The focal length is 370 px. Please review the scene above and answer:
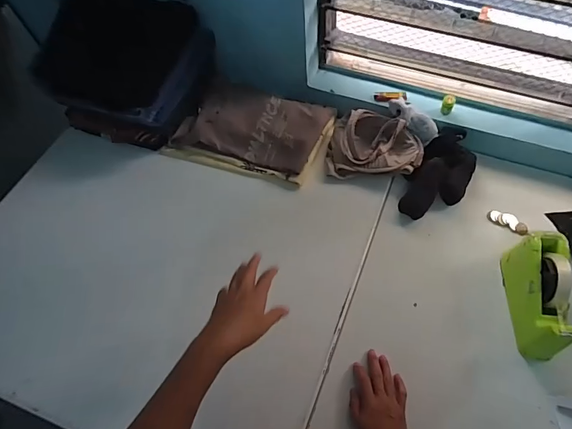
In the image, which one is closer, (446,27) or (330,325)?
(330,325)

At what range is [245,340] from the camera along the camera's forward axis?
0.445 m

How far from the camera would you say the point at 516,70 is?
0.810m

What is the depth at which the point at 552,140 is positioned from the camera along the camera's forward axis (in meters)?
0.756

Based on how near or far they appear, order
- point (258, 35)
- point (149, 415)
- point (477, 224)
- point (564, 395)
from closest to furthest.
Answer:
1. point (149, 415)
2. point (564, 395)
3. point (477, 224)
4. point (258, 35)

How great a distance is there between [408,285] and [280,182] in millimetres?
354

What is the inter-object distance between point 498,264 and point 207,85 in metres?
0.753

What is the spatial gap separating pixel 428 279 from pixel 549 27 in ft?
1.901

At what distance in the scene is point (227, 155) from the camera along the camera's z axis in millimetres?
876

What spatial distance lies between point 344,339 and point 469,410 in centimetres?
23.7

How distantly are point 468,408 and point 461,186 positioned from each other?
428mm

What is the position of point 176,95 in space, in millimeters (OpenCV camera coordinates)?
(-231, -254, 848)

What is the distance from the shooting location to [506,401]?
22.53 inches

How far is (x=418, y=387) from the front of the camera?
592 millimetres

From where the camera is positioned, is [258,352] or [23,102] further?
[23,102]

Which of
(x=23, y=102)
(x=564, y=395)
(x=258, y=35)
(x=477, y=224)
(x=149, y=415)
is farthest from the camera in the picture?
(x=23, y=102)

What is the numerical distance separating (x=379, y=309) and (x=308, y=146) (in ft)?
1.270

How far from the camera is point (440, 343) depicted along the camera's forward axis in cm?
62.7

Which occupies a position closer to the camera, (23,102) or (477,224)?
(477,224)

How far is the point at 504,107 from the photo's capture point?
807 mm

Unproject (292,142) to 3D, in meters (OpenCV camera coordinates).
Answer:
(0.019, -0.157, 0.837)

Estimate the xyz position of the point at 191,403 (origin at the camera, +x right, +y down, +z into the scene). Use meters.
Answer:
(-0.100, 0.205, 0.399)

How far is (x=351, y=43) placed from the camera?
92.3 centimetres
